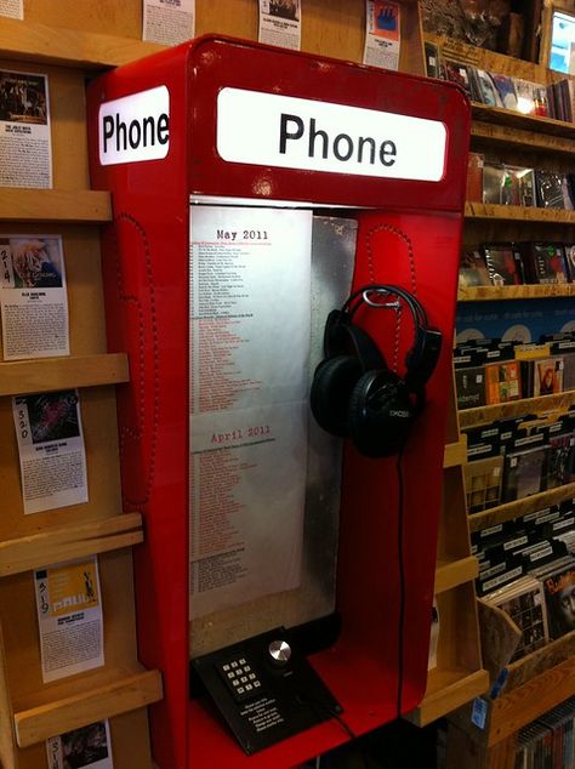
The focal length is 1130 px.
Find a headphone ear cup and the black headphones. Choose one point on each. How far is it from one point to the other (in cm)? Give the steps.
Headphone ear cup: pixel (380, 414), depth ≈ 130.3 cm
Black headphones: pixel (369, 376), depth ≈ 131.3 cm
Offset in the image plane ≈ 4.5 cm
Depth offset = 131.3 − 130.3 = 1.0 cm
Total distance = √(offset in the image plane² + depth offset²) = √(4.5² + 1.0²) = 4.6 cm
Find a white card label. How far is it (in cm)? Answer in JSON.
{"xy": [326, 136], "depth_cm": 116.2}
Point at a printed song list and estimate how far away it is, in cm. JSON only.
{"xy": [248, 403], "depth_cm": 137.6}
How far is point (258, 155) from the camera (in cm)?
111.8
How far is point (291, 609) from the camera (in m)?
1.481
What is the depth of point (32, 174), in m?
1.186
